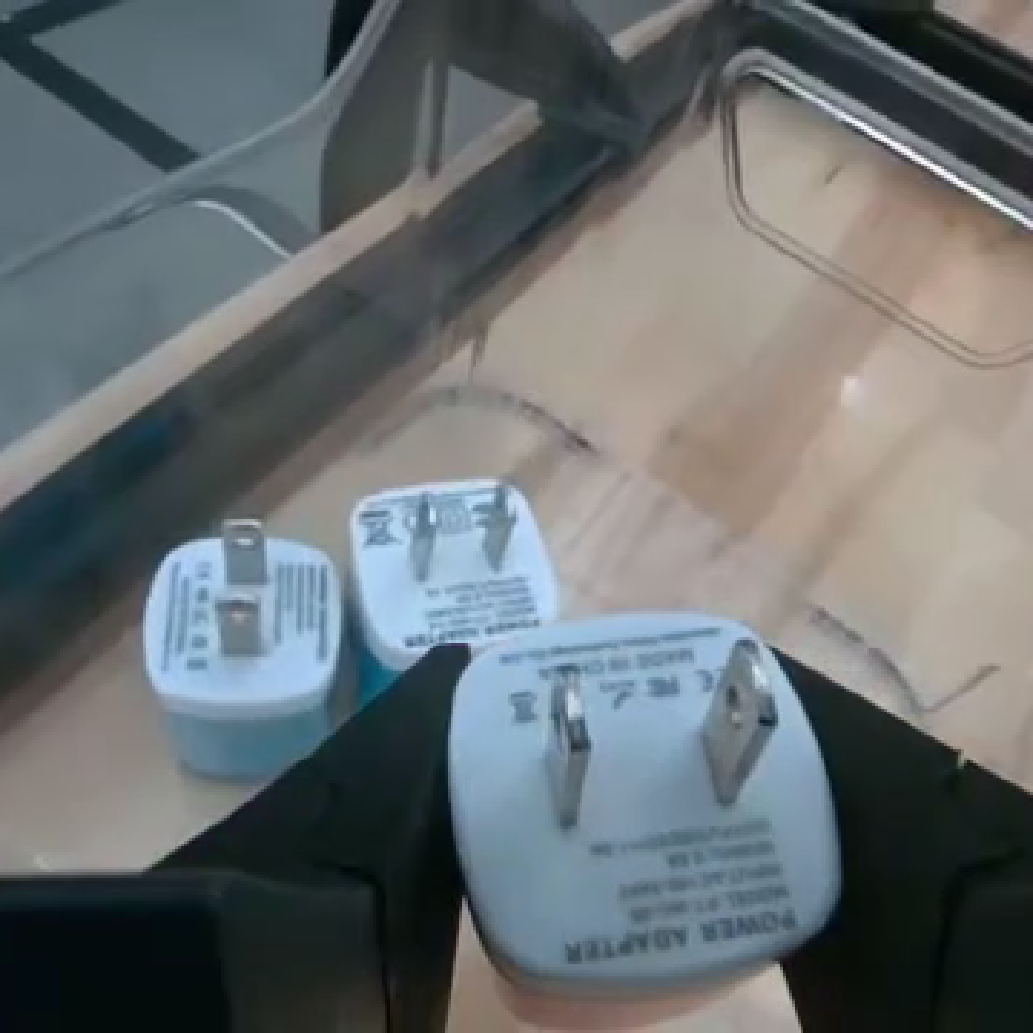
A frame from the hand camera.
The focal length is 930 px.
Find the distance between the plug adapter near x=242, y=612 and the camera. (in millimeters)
146 mm
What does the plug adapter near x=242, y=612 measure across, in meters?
0.029 m
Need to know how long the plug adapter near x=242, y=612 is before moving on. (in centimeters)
4.6 cm
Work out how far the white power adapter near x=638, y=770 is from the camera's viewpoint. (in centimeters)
7.6 cm
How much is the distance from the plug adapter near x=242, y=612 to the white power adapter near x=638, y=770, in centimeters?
8.9 cm
